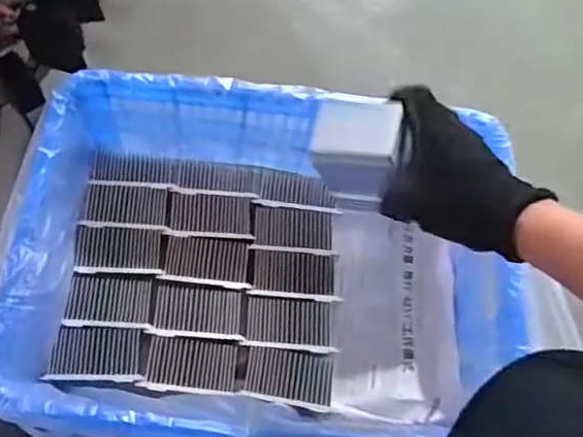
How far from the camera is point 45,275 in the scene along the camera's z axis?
0.571m

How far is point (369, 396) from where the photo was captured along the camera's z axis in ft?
2.378

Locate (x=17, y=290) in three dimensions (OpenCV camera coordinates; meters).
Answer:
(-0.251, 0.065, 0.542)

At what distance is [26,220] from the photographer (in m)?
0.557

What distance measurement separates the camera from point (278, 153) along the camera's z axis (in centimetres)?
72.3

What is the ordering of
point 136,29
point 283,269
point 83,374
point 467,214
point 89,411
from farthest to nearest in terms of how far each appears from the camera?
point 136,29, point 283,269, point 83,374, point 89,411, point 467,214

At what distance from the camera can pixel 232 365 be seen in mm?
663

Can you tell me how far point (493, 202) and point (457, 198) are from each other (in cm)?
2.5

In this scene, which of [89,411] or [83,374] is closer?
[89,411]

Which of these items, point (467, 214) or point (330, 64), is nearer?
point (467, 214)

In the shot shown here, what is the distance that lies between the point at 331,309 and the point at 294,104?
0.235 metres

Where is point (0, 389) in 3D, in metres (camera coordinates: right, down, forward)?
(-0.243, 0.142, 0.501)

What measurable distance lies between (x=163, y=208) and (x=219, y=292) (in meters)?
0.120

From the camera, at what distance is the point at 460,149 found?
18.05 inches

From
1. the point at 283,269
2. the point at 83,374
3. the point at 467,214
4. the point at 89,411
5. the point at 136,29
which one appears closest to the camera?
the point at 467,214

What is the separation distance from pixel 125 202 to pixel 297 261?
214 millimetres

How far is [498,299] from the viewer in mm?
610

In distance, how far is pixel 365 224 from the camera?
0.812m

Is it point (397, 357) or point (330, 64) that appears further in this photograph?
point (330, 64)

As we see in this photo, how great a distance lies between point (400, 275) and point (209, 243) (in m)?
0.247

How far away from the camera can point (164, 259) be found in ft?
2.281

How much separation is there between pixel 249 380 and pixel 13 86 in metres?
0.449

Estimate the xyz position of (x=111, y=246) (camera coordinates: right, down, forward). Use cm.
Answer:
(-20.7, 3.2, 68.8)
